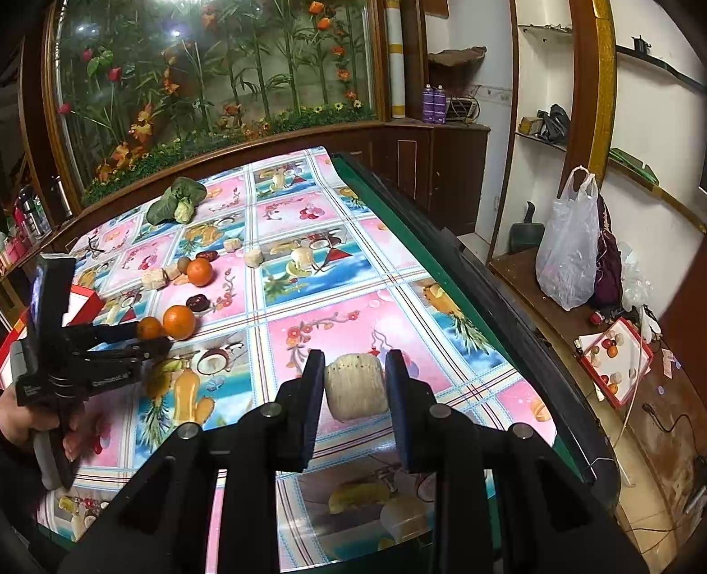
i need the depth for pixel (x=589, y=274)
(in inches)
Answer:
24.2 in
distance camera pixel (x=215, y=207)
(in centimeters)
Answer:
47.4 cm
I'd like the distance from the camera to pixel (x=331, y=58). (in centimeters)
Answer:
100.2 cm
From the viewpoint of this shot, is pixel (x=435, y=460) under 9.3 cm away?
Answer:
Yes
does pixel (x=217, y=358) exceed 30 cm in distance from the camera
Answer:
No
